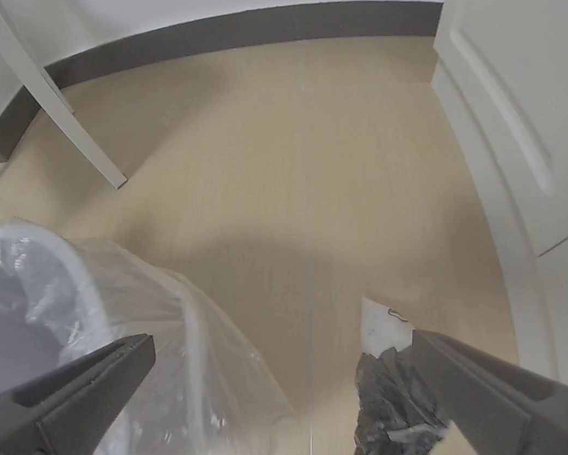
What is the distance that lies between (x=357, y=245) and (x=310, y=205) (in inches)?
3.45

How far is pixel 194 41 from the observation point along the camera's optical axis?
23.29 inches

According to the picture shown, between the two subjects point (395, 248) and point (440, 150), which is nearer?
point (395, 248)

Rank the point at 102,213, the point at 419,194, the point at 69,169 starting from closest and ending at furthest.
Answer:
the point at 419,194
the point at 102,213
the point at 69,169

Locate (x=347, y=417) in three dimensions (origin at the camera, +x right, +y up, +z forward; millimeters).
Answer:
(71, -214, 282)

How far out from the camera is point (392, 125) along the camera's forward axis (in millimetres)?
450

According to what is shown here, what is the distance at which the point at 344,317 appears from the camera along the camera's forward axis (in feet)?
1.087

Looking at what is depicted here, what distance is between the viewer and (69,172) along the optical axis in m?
0.495

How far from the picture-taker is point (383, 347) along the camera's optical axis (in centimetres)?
25.5

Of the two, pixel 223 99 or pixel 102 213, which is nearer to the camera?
pixel 102 213

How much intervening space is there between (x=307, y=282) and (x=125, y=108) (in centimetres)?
56.4

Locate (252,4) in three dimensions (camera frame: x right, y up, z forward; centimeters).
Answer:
(-7.1, 50.1, 51.7)

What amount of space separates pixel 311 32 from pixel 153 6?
390mm

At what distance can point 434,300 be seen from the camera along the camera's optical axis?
0.324m

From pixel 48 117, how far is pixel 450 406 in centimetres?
97.2

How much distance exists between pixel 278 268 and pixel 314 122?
0.265 m

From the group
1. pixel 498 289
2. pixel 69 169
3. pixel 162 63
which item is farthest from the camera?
pixel 162 63

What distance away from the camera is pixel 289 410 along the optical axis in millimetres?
293

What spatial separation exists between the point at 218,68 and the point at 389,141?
428 millimetres

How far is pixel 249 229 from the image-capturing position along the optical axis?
39.5cm

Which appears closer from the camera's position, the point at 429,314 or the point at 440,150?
the point at 429,314

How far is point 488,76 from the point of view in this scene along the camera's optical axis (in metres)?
0.280

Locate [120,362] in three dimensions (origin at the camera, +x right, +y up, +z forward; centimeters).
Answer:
(-4.7, -4.0, 7.1)
